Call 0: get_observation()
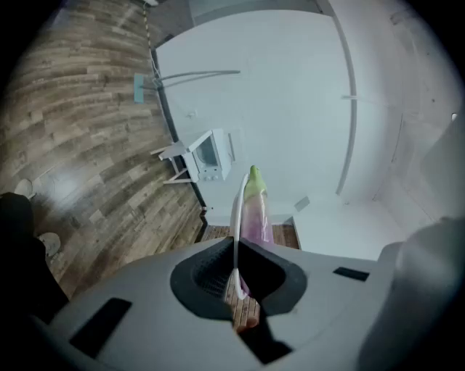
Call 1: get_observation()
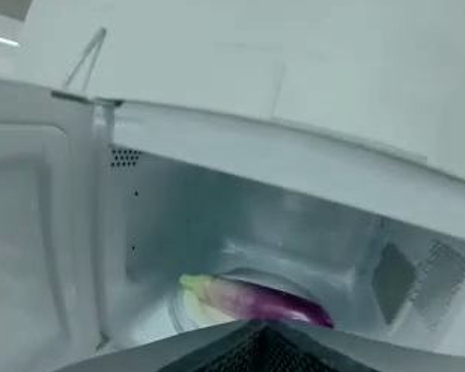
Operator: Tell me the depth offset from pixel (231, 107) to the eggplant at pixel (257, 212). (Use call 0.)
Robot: Roughly -80.0cm
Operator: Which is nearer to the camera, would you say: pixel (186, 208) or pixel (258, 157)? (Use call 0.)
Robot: Pixel (258, 157)
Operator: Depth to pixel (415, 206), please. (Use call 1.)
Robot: Roughly 9.3cm
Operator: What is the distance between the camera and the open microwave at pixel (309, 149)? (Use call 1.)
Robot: Roughly 11.0cm
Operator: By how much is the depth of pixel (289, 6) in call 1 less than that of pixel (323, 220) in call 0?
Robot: 73.8cm
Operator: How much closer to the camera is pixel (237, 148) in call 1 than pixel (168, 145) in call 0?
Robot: 101.8cm
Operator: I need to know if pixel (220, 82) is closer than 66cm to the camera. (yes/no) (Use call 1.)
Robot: Yes
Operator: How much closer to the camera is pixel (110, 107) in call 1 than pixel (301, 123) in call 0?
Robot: 72.4cm
